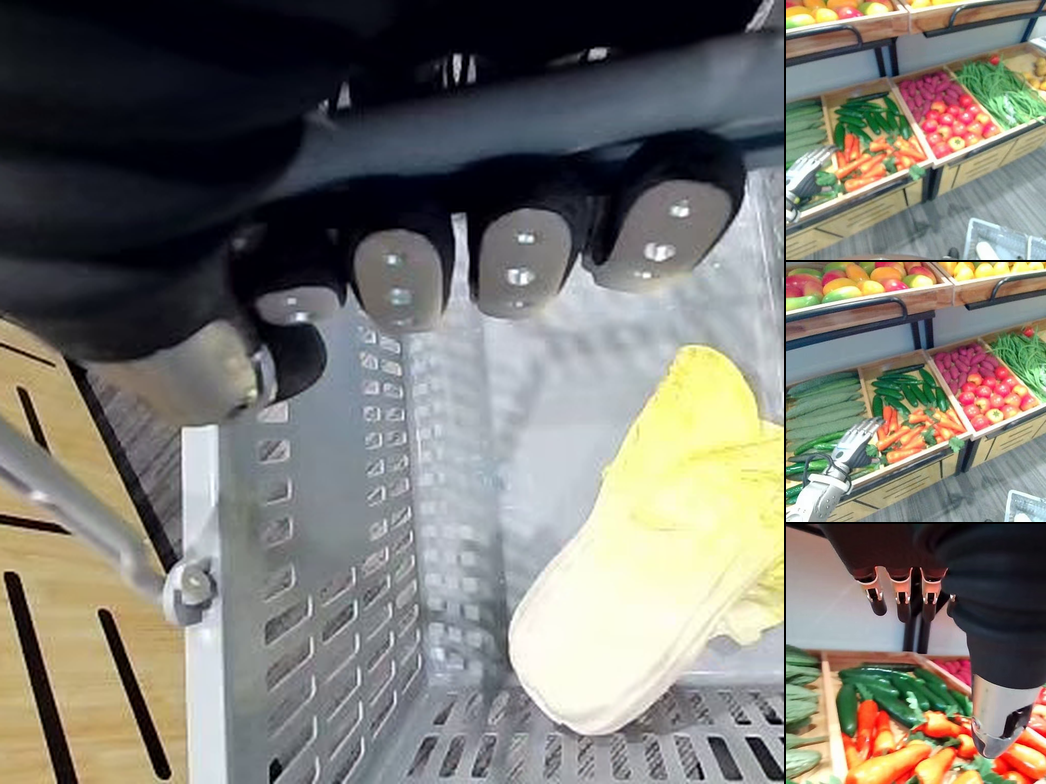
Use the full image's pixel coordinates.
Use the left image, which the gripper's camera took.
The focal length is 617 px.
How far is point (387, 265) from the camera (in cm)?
8.3
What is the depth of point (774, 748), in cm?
24.5
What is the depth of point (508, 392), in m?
0.348
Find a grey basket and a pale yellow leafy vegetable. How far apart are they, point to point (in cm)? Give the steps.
Grey basket: pixel (355, 616), depth ≈ 27.2 cm
Pale yellow leafy vegetable: pixel (678, 537), depth ≈ 27.9 cm
Difference across the image ≈ 14.9 cm
Depth difference = 27.9 − 27.2 = 0.7 cm
Distance = √(difference across the image² + depth difference²) = √(14.9² + 0.7²) = 14.9 cm
